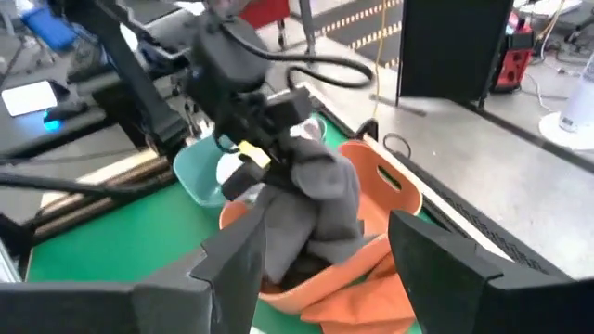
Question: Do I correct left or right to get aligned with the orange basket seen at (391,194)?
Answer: right

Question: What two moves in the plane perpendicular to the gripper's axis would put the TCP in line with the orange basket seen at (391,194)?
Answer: right 14.0 cm; down 16.2 cm

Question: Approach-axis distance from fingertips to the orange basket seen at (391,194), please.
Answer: 35.9 cm

